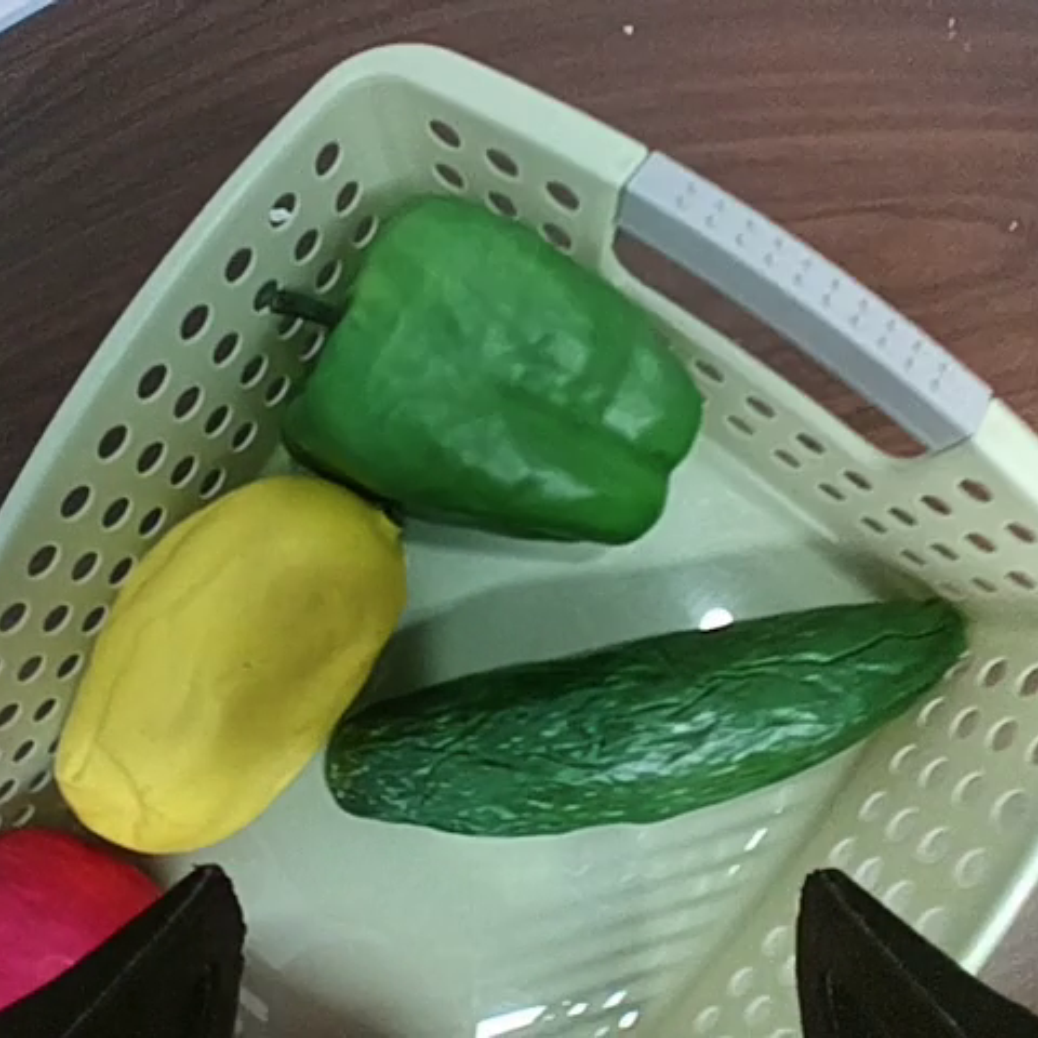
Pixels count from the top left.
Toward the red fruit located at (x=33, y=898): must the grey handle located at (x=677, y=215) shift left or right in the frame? left
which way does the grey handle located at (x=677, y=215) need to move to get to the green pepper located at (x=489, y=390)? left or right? left
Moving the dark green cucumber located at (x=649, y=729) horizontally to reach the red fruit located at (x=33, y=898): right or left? left
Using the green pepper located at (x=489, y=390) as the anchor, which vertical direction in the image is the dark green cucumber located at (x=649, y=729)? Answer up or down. down
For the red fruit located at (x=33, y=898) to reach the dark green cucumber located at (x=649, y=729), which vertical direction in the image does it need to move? up
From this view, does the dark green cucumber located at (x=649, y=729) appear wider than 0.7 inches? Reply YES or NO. YES
